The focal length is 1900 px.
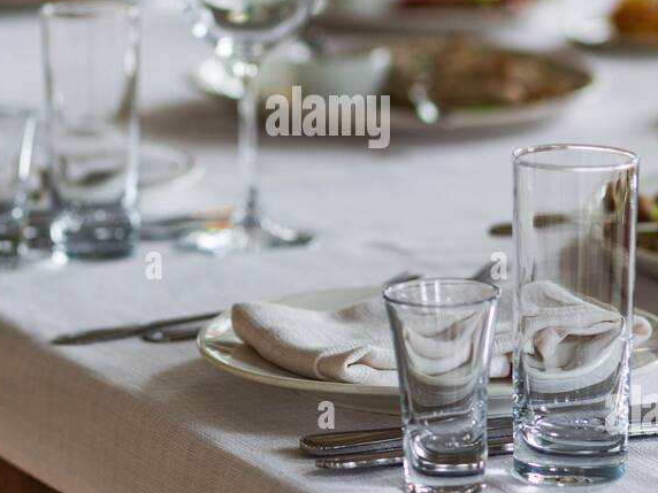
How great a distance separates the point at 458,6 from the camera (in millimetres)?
1934

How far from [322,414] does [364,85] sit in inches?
25.8

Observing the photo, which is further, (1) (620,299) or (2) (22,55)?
(2) (22,55)

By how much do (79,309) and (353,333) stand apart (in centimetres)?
20

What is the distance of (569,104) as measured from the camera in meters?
1.52

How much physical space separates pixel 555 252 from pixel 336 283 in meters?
0.32

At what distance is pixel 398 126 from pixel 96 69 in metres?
0.35

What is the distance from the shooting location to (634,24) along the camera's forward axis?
183 cm

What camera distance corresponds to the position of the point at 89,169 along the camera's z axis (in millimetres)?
1192

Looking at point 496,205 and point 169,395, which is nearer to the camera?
point 169,395

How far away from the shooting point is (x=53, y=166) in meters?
1.19

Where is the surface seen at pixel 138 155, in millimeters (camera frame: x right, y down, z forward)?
(-136, -65, 1354)

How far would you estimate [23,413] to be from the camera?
101 centimetres

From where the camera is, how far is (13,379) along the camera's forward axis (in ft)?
3.35

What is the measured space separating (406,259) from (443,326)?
1.26 ft

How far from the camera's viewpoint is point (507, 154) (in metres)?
1.45

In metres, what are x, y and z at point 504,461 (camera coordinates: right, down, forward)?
(0.08, 0.10, 0.86)

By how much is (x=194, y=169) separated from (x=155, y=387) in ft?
1.39

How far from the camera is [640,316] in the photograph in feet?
3.16

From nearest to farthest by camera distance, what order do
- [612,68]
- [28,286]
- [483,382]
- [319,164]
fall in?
[483,382] → [28,286] → [319,164] → [612,68]

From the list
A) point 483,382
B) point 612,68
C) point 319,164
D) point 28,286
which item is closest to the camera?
point 483,382

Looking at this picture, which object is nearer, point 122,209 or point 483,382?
point 483,382

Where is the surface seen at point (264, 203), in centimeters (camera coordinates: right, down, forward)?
(-5, -3, 132)
